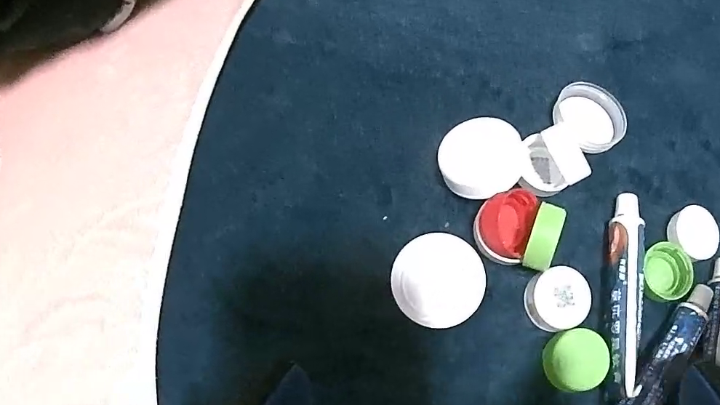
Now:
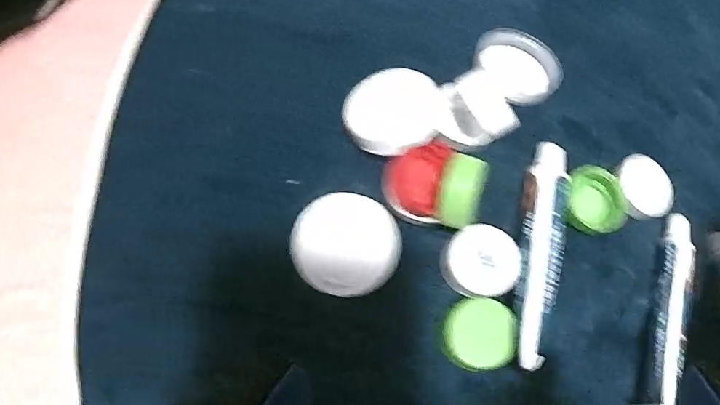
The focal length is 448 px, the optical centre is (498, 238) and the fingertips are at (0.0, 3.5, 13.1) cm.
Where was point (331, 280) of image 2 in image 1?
[425, 313]
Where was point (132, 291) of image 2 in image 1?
[214, 313]
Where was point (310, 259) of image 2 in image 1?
[407, 293]
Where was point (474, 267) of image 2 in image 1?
[554, 305]
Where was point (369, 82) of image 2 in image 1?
[460, 129]
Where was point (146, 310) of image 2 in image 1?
[230, 332]
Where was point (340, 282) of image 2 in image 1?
[433, 315]
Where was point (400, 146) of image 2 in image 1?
[491, 193]
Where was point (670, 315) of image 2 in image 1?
[717, 348]
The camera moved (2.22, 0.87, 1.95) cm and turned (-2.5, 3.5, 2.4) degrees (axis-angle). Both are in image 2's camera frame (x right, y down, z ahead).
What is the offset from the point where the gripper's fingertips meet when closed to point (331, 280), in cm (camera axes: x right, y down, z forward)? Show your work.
Match in image 1: (425, 313)
Lens distortion: too large to triangulate
Estimated depth ≈ 16.0 cm
Right of the camera ≈ -6.3 cm
Down from the camera ≈ 1.6 cm
Offset = (right, down, depth) - fingertips = (-6.3, 1.6, 16.0) - (0.0, 3.5, 13.1) = (-6.3, -1.9, 2.9) cm
Between the fingers? no
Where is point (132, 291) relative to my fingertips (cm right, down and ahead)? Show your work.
Match in image 1: (214, 313)
Lens distortion: too large to triangulate
Estimated depth ≈ 13.8 cm
Right of the camera ≈ -15.2 cm
Down from the camera ≈ 2.2 cm
Offset = (right, down, depth) - fingertips = (-15.2, 2.2, 13.8) - (0.0, 3.5, 13.1) = (-15.2, -1.3, 0.7) cm
Between the fingers? no
